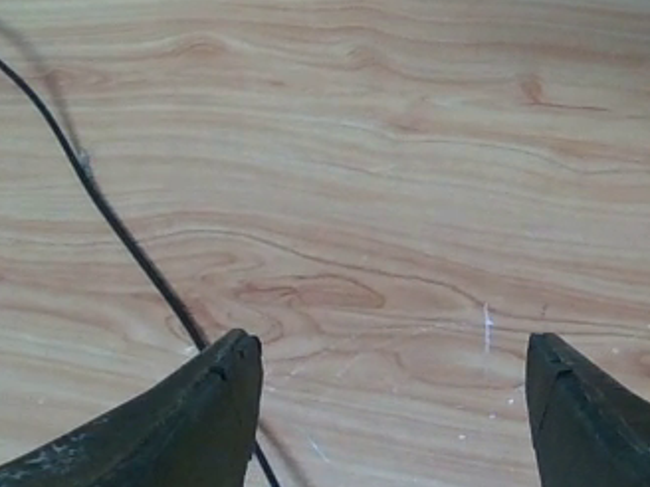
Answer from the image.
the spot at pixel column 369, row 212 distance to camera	240 mm
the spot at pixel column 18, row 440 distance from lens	313 mm
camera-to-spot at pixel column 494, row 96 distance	220 mm
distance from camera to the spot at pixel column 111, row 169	284 mm
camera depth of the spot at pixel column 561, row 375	117 mm
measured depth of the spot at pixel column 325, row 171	246 mm
